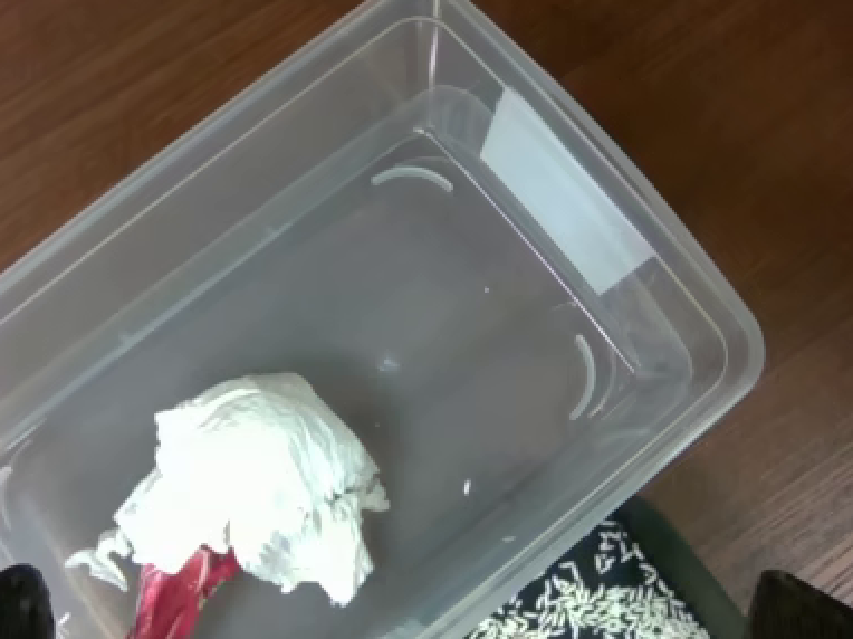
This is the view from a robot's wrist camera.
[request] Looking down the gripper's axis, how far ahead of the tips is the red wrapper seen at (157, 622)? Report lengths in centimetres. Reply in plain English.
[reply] The red wrapper seen at (157, 622) lies ahead of the gripper tips, along the gripper axis, by 15.2 centimetres.
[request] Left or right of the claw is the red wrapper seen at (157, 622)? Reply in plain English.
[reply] The red wrapper seen at (157, 622) is positioned to the gripper's left.
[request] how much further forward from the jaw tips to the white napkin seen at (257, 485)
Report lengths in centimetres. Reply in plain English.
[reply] For the fingertips to be even with the white napkin seen at (257, 485), the arm must advance 16.7 centimetres.
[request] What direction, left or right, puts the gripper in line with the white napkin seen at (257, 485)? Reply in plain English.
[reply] Compared with the jaws, the white napkin seen at (257, 485) is off to the left.
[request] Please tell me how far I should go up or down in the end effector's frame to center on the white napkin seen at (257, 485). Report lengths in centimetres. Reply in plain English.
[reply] The TCP, moving up or down in gripper coordinates to center on the white napkin seen at (257, 485), needs to go 10.4 centimetres down.
